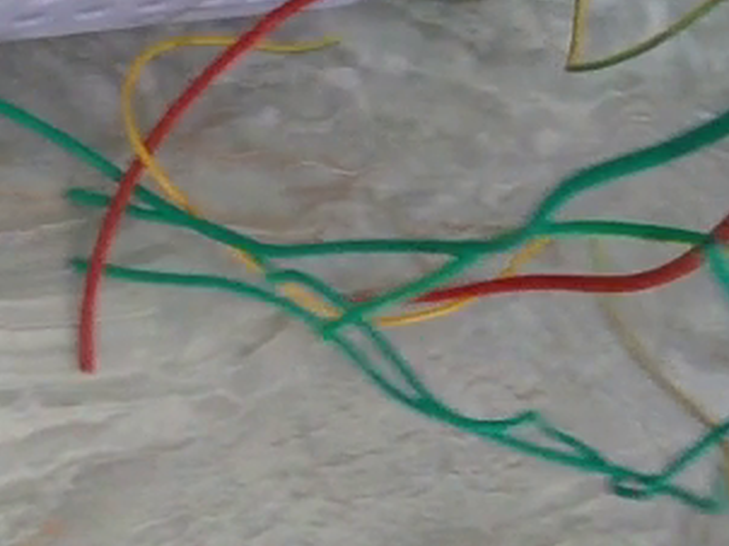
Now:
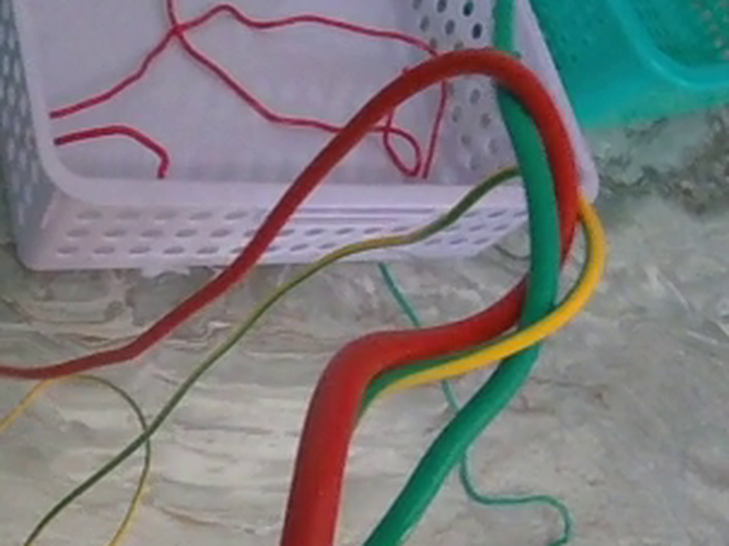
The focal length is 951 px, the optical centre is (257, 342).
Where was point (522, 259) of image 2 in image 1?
[440, 0]
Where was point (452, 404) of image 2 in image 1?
[295, 295]
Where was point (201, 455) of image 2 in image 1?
out of view
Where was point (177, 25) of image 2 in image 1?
out of view
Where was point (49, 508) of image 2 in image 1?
out of view
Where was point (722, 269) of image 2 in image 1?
out of view
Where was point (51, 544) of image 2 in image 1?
out of view
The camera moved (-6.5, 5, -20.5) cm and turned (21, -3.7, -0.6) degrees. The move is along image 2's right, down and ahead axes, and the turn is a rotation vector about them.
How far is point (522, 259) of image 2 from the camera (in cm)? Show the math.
Match in image 1: (440, 0)
Lens distortion: small
Corrected for the turn = (440, 0) rotated by (-21, 3.7, 0.6) degrees = (494, 362)
Parallax in y = 362 - 259 = 103 px
Pixels from centre = 362 - 342 = 20 px
Depth = (focal length * move down - pixels from centre * move ahead) / parallax = (951 * 5 - 20 * (-20.5)) / 103 = (4755 - (-410)) / 103 = 5165 / 103 = 50.1 cm
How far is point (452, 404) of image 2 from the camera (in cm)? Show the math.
Match in image 1: (295, 295)
Lens distortion: small
Corrected for the turn = (295, 295) rotated by (-21, 3.7, 0.6) degrees = (360, 656)
Parallax in y = 656 - 404 = 252 px
Pixels from centre = 656 - 342 = 314 px
Depth = (focal length * move down - pixels from centre * move ahead) / parallax = (951 * 5 - 314 * (-20.5)) / 252 = (4755 - (-6437)) / 252 = 11192 / 252 = 44.4 cm
